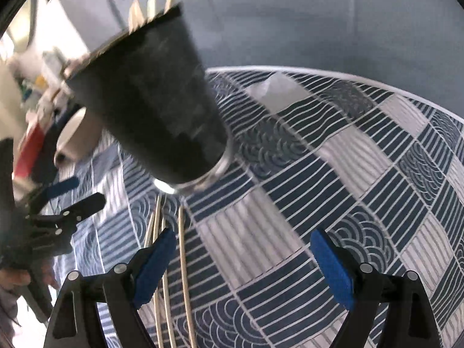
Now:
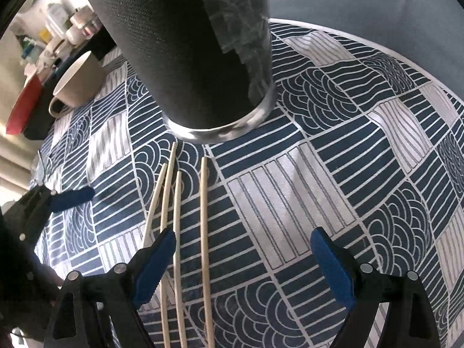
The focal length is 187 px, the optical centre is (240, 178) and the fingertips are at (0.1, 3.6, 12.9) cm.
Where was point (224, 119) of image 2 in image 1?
[190, 176]
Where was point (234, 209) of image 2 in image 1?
[204, 245]
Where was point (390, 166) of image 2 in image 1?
[338, 195]
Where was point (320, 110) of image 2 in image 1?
[270, 157]
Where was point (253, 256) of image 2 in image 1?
[219, 280]
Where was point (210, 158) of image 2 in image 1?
[185, 208]
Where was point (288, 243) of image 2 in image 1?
[245, 269]
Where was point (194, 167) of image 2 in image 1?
[174, 215]
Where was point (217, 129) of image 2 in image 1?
[188, 184]
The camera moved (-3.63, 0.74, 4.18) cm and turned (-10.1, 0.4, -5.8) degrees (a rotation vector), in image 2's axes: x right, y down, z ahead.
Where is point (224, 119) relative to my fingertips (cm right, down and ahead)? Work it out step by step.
Match in image 1: (190, 176)
Lens distortion: small
Corrected for the turn = (190, 176) rotated by (10.1, -0.4, 5.8) degrees = (190, 137)
Shift in x = 190 - 224 = -34 px
Pixels from centre = 190 - 240 = -50 px
Depth = (focal length · move right - pixels from centre · move ahead) / shift = (187 · (-3.63) - (-50) · 4.18) / (-34) = (-678.81 - (-209)) / (-34) = -469.81 / (-34) = 13.8 cm
Right of the camera ≈ -1.3 cm
Down from the camera ≈ -4.5 cm
From the fingertips = (right, down, depth) - fingertips = (-1.3, -4.5, 13.8) - (0.1, 3.6, 12.9) = (-1.4, -8.1, 0.9) cm
Is that point where the fingertips would close? no
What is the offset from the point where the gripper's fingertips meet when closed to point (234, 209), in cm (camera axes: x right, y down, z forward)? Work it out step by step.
Match in image 1: (204, 245)
Lens distortion: too large to triangulate
Depth by eye ≈ 13.4 cm
Right of the camera = (x - centre x) · depth / focal length = (234 - 240) · 13.4 / 187 = -0.4 cm
Down from the camera = (y - centre y) · depth / focal length = (209 - 178) · 13.4 / 187 = 2.2 cm
From the fingertips = (right, down, depth) - fingertips = (-0.4, 2.2, 13.4) - (0.1, 3.6, 12.9) = (-0.5, -1.4, 0.5) cm
Is that point where the fingertips would close? maybe
